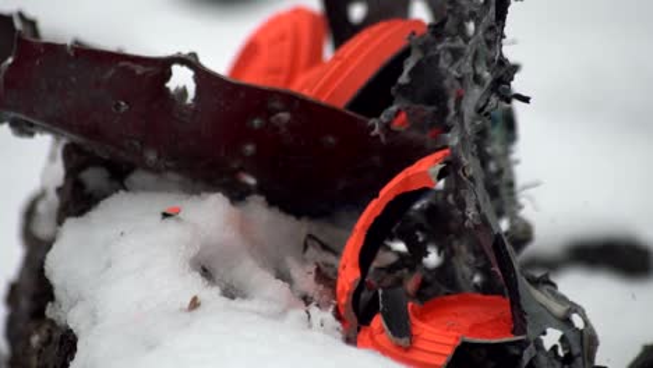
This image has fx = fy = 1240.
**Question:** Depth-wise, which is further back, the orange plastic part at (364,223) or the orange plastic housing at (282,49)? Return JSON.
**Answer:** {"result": "orange plastic housing"}

